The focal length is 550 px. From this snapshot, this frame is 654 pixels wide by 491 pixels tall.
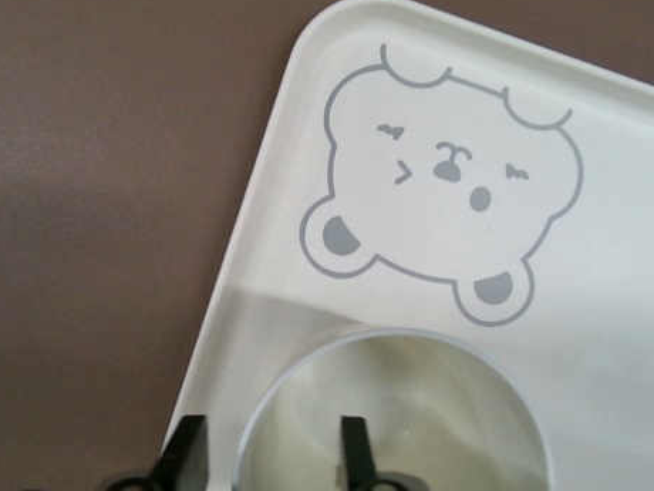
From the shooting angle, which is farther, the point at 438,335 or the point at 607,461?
the point at 607,461

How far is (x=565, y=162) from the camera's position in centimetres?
21.7

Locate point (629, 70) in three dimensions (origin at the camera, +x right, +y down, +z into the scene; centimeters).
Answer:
(12.0, -6.9, 22.3)

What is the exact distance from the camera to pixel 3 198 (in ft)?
0.675

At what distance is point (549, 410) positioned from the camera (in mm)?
217

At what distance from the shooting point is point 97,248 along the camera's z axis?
0.682 feet

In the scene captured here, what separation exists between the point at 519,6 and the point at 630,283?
117 millimetres

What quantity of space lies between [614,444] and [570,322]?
5.2cm

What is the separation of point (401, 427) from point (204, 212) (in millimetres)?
110

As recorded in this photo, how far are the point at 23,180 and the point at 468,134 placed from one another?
0.172 meters

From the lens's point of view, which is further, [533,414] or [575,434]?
[575,434]

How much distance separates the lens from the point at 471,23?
0.681ft

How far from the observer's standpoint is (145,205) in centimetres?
20.9

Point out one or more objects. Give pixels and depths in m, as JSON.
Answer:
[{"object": "tray", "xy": [643, 310], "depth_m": 0.220}, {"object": "cup", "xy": [415, 409], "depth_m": 0.202}]

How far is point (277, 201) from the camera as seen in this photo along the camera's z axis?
21.0cm

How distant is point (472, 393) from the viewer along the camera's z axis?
184mm

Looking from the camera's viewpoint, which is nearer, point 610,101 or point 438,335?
point 438,335

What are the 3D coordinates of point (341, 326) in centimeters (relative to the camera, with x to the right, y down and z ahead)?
(0.6, 3.1, 21.0)
